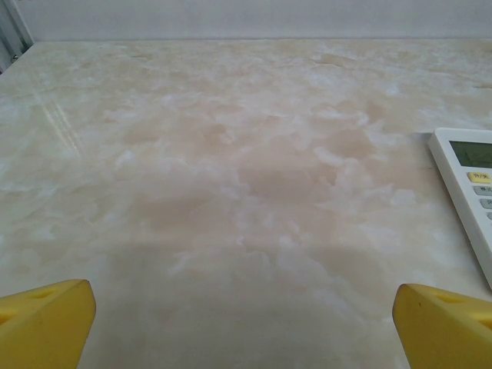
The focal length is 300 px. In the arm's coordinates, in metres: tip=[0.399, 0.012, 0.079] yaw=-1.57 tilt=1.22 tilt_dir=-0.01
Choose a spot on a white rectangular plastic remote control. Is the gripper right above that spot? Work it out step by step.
White rectangular plastic remote control: pixel (462, 151)
Going straight down, the gripper lands at: (240, 357)
Error right in the picture ≈ 0.157 m
Error up in the picture ≈ 0.127 m
Picture right, in the arm's axes = (cos(yaw), sin(yaw)) = (cos(-1.57), sin(-1.57)) = (0.001, -1.000)
Picture up, in the arm's axes = (-sin(yaw), cos(yaw)) = (1.000, 0.001)
Move = error right · picture right + error up · picture up = 0.157 · (0.001, -1.000) + 0.127 · (1.000, 0.001) = (0.127, -0.157) m
New position = tip + move = (0.399, 0.012) + (0.127, -0.157) = (0.526, -0.145) m
Distance to move = √(0.127² + (-0.157)²) = 0.202 m
Lined up (within 0.02 m)? 0.202 ≥ 0.02, so no
